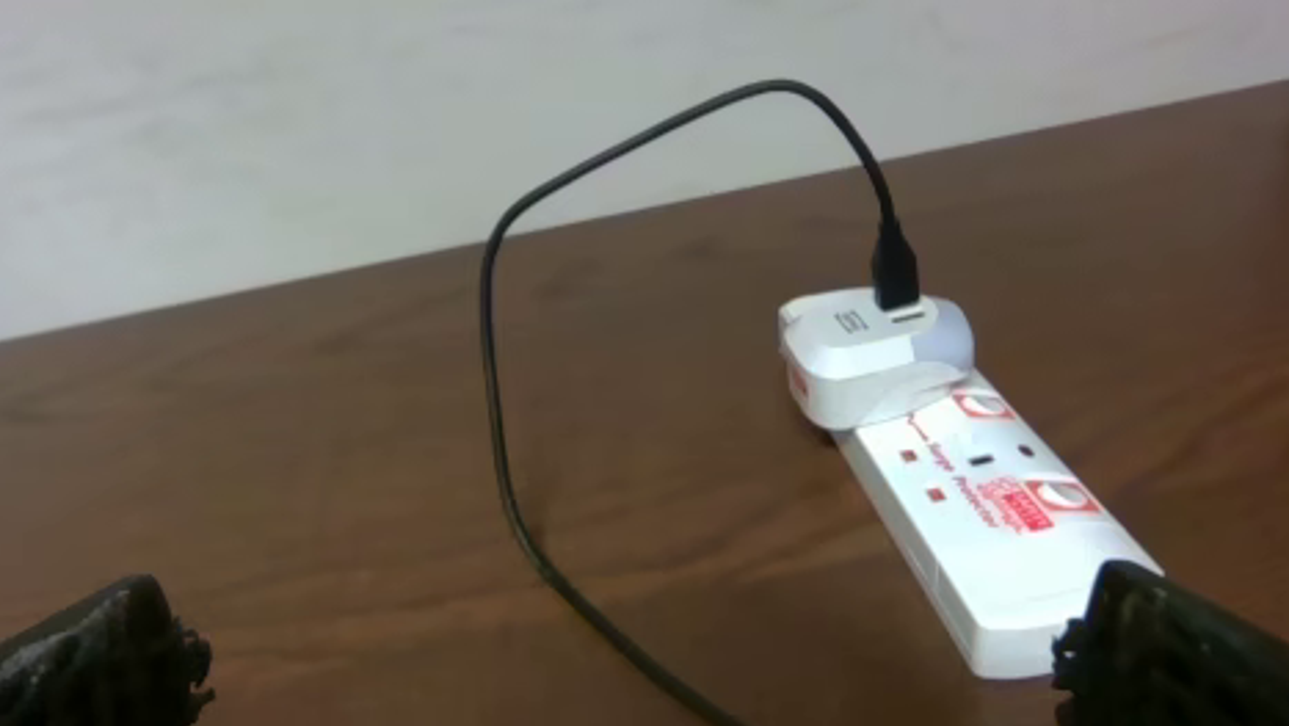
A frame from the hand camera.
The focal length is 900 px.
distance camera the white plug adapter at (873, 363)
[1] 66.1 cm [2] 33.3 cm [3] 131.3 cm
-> 2
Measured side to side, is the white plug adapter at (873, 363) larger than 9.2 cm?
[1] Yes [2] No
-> 2
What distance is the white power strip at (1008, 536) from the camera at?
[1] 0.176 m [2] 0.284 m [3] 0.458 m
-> 2
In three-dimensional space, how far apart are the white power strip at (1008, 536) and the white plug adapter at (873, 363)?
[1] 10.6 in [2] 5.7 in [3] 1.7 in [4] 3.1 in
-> 4
